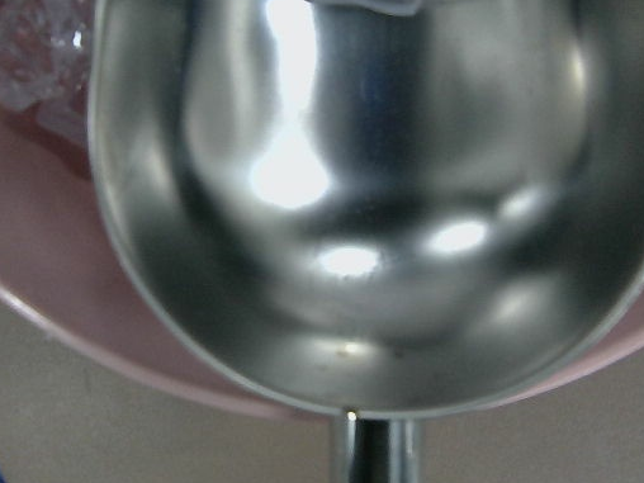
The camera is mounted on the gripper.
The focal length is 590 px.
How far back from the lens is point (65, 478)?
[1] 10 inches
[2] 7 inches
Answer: 1
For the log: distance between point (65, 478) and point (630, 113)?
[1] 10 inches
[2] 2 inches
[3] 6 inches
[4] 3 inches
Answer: 1
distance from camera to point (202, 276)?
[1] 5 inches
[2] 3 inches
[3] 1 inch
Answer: 1
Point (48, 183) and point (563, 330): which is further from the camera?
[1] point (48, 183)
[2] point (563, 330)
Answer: 1
